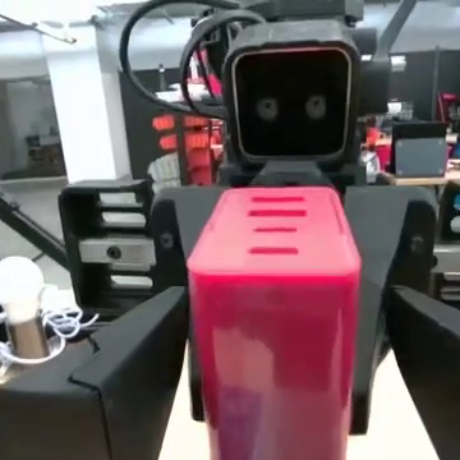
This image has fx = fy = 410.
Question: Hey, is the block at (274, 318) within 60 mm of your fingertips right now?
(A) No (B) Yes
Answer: (B)

